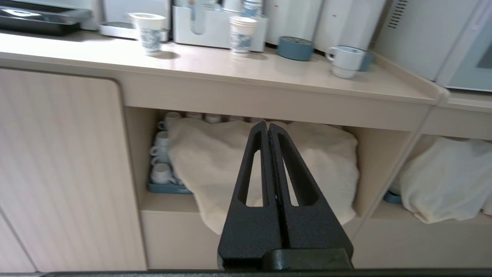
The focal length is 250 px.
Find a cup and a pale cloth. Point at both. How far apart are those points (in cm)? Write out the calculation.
Cup: pixel (243, 24), depth ≈ 70.3 cm
Pale cloth: pixel (207, 145), depth ≈ 88.5 cm
Offset across the image ≈ 36.5 cm
Depth offset = 88.5 − 70.3 = 18.2 cm
Distance = √(offset across the image² + depth offset²) = √(36.5² + 18.2²) = 40.8 cm
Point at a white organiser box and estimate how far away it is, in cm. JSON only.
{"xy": [214, 39], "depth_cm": 77.9}
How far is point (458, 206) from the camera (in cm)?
101.0
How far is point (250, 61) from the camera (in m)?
0.73
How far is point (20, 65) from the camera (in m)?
0.55
